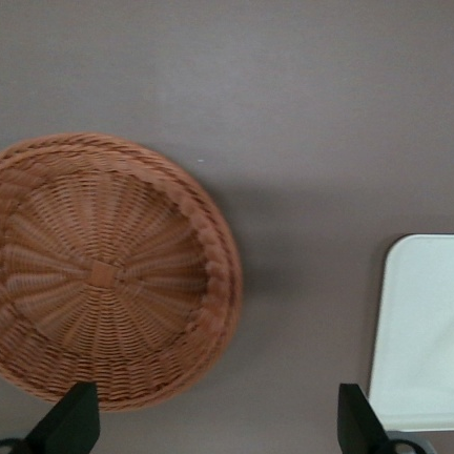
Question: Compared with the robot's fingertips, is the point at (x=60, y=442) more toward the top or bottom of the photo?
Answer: Bottom.

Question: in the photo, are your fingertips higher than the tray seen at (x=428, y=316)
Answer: No.

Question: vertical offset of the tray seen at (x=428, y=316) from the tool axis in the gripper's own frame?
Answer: 2.9 in down.

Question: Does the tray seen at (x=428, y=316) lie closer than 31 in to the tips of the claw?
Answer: Yes.

